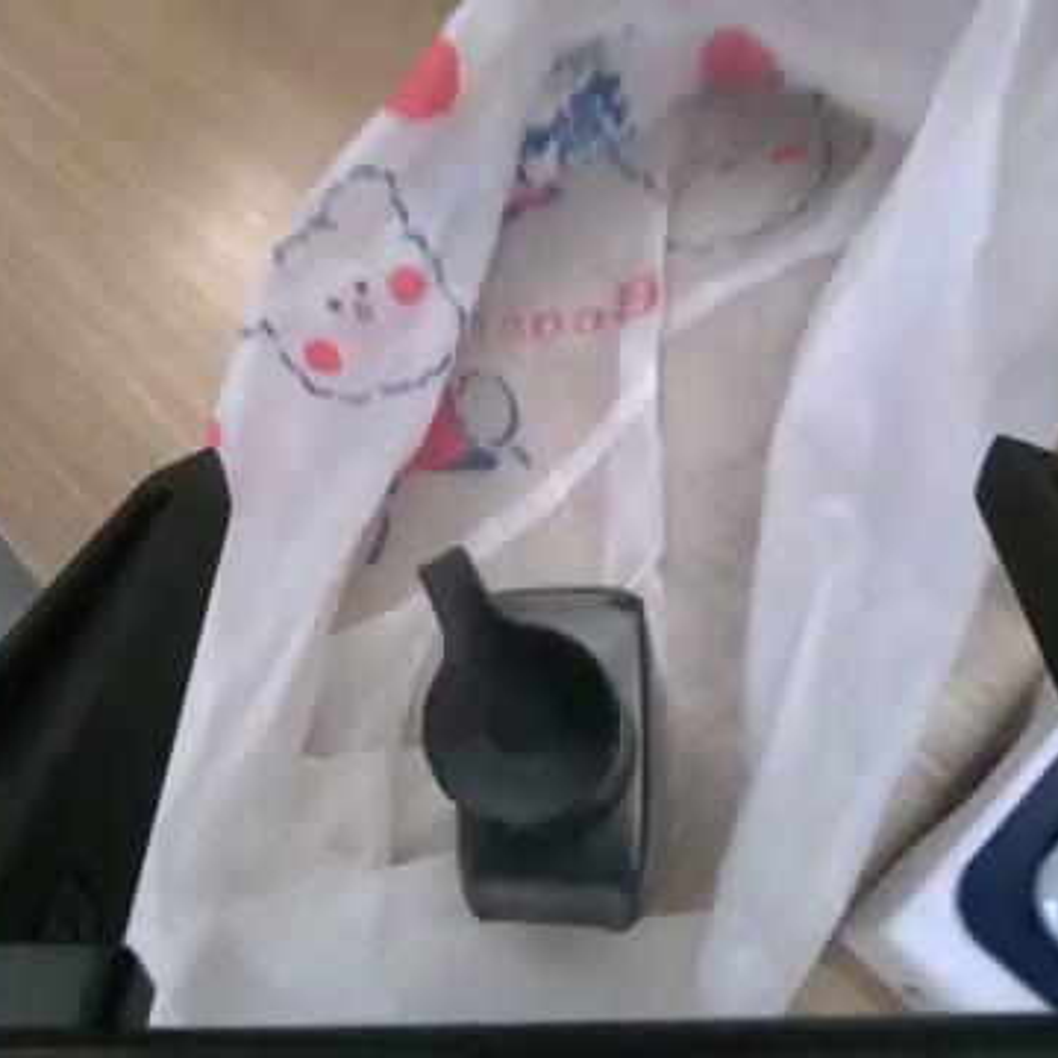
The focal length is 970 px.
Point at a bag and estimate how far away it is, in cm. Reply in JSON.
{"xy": [697, 251], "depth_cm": 31.7}
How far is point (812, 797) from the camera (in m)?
0.20
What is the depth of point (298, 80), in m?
0.38
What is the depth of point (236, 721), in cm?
20.6
